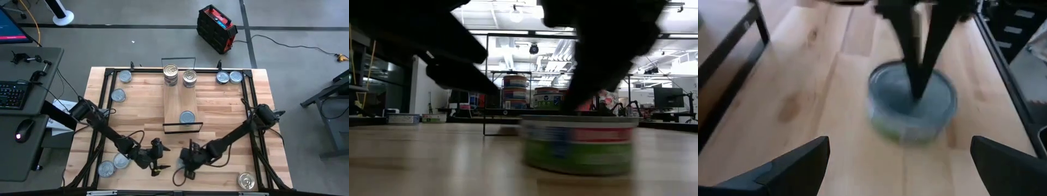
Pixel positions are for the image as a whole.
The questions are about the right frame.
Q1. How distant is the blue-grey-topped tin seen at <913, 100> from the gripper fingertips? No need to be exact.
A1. Around 3in, I'd say.

